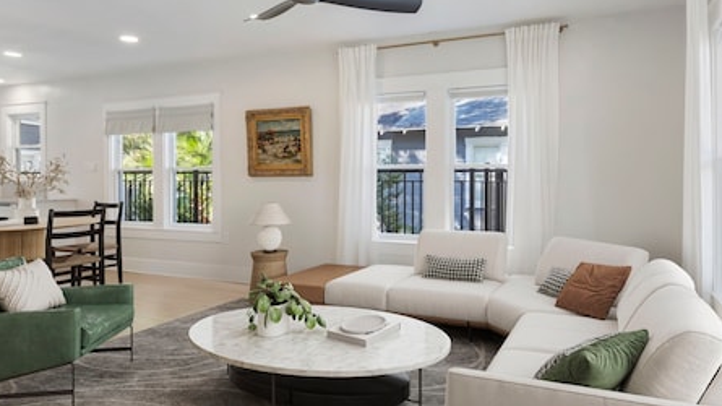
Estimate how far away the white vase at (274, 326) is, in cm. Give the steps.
Edge pixels: (254, 322), (291, 322)
Actual size ≈ 20.6 cm
Apparent size = 291 - 254 = 37 px
Focal length ≈ 500 px
Distance from the camera = focal length * actual size / apparent size = 500 * 20.6 / 37 = 278.4 cm
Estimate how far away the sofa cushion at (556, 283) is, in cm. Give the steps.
Edge pixels: (563, 267), (546, 296)
Actual size ≈ 24.5 cm
Apparent size = sqrt((563 - 546)^2 + (296 - 267)^2) = 34 px
Distance from the camera = focal length * actual size / apparent size = 500 * 24.5 / 34 = 360.3 cm
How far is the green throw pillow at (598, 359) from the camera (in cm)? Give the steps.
Edge pixels: (535, 374), (639, 358)
Actual size ≈ 37.0 cm
Apparent size = sqrt((639 - 535)^2 + (374 - 358)^2) = 105 px
Distance from the camera = focal length * actual size / apparent size = 500 * 37.0 / 105 = 176.2 cm
